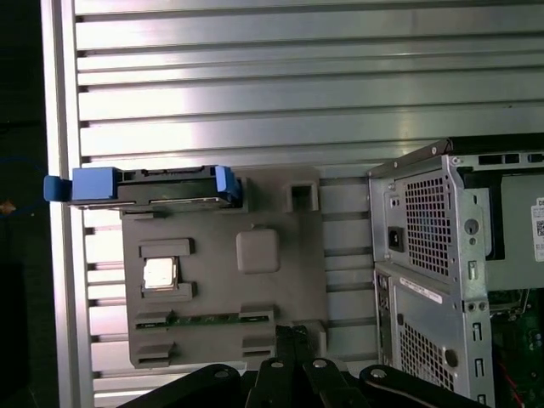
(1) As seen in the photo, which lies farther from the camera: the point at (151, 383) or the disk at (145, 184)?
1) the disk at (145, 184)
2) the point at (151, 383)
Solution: 2) the point at (151, 383)
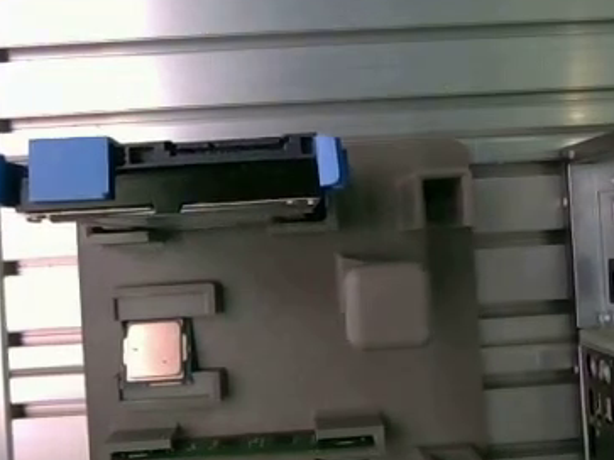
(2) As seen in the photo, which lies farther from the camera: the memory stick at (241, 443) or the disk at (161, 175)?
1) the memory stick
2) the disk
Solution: 1) the memory stick
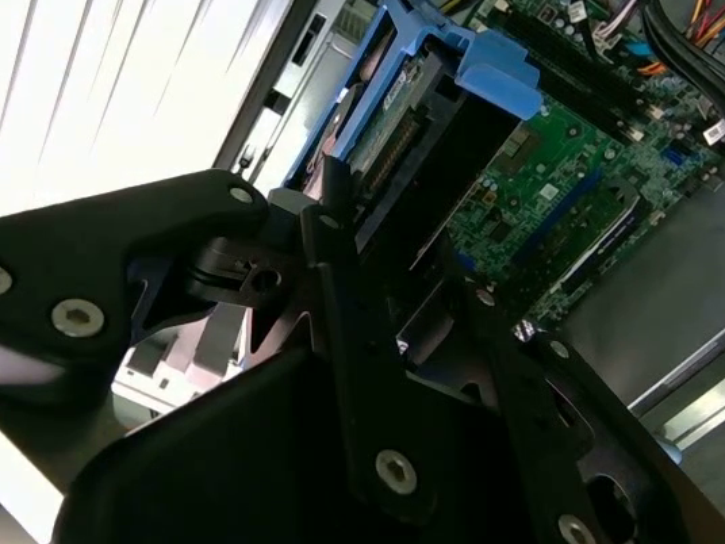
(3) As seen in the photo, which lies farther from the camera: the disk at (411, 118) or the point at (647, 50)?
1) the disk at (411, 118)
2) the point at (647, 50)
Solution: 2) the point at (647, 50)
